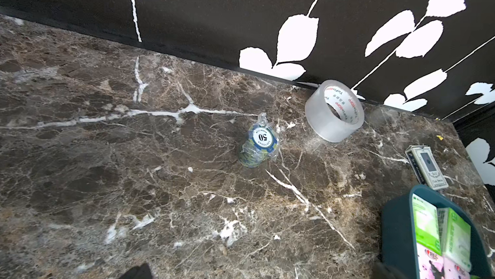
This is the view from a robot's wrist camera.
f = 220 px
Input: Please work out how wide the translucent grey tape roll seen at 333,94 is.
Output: Best guess: 9.2 centimeters.
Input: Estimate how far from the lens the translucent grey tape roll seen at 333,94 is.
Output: 42.4 centimeters.
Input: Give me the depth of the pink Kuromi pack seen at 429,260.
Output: That's 29.5 centimeters.
